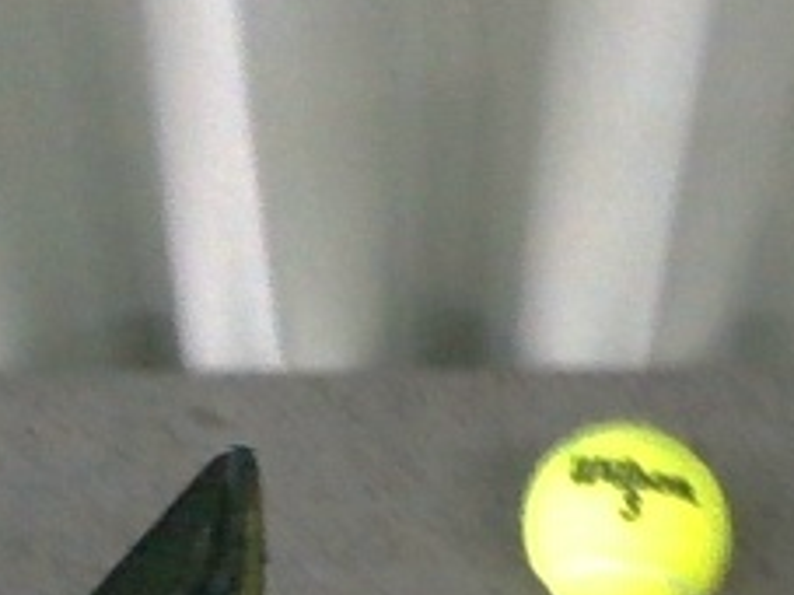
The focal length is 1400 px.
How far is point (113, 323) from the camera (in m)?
0.605
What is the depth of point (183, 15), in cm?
48.0
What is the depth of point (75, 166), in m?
0.553
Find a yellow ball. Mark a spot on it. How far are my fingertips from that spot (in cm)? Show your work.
Where the fingertips would meet: at (547, 496), depth ≈ 10.2 cm
Yellow ball: at (624, 516), depth ≈ 45.7 cm
Ahead = object depth - fingertip depth = 45.7 - 10.2 = 35.5 cm
Right of the fingertips ≈ 5.6 cm
Down from the fingertips ≈ 8.1 cm
Straight-line distance = √(ahead² + right² + down²) = √(35.5² + 5.6² + 8.1²) = 36.8 cm
